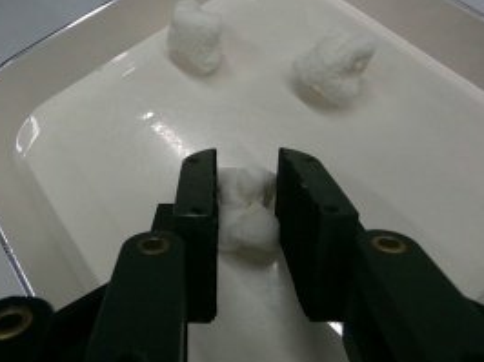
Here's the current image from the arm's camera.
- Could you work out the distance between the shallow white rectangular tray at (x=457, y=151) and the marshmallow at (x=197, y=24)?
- Approx. 3.5in
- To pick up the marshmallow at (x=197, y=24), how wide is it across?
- Approx. 0.8in
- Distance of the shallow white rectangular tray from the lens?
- Approx. 4.6in
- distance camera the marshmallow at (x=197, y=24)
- Approx. 5.0in
